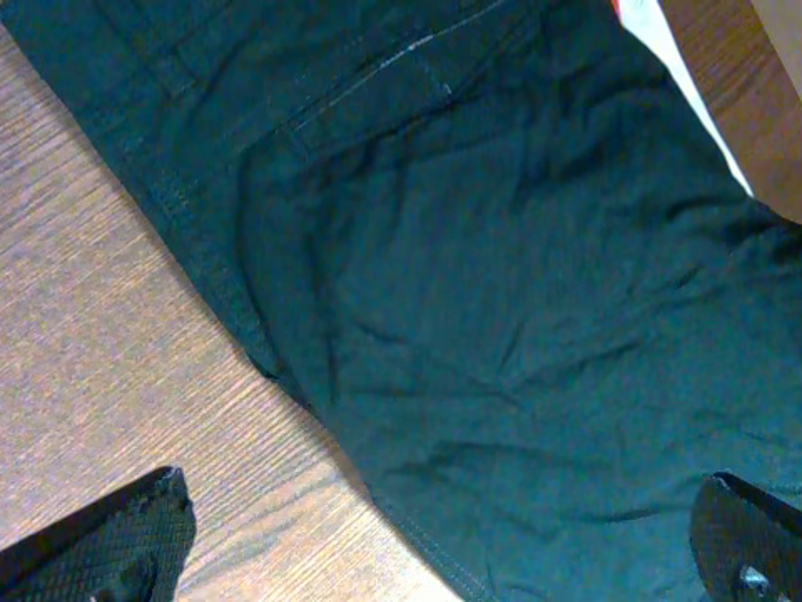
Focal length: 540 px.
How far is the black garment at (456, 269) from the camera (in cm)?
27.5
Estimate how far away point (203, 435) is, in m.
0.253
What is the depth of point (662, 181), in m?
0.291
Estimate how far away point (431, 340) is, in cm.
26.6
